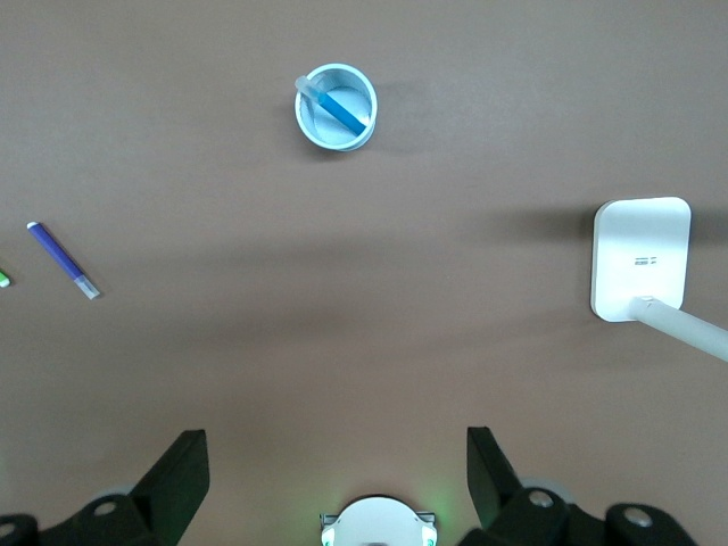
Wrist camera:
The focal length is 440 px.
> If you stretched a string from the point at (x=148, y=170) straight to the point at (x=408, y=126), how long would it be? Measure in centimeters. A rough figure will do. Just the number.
36
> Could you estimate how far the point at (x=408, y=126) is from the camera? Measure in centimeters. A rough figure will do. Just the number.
57
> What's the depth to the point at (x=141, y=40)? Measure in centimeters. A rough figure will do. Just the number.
56
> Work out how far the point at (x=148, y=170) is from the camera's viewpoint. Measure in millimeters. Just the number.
597
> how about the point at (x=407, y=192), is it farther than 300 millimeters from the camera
yes
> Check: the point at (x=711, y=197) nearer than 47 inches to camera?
yes
